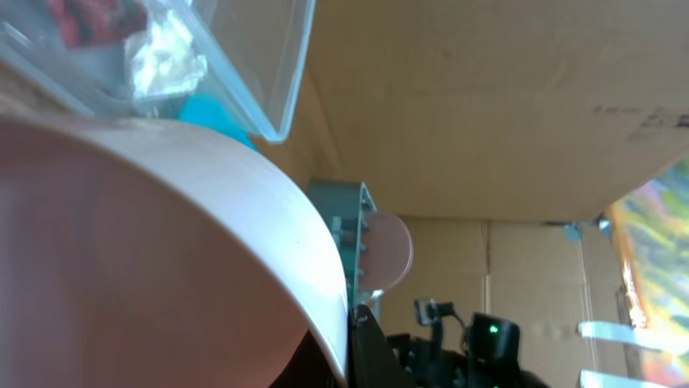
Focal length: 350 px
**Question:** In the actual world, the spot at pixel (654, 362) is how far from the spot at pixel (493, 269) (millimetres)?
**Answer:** approx. 516 millimetres

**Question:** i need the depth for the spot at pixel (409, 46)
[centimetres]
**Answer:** approx. 56.9 centimetres

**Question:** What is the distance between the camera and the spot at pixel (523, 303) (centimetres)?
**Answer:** approx. 110.9 centimetres

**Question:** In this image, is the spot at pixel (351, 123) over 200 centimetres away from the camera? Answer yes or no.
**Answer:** no

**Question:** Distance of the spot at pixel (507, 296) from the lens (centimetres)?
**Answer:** approx. 112.1 centimetres

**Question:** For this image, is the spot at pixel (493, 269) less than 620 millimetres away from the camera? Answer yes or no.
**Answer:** no

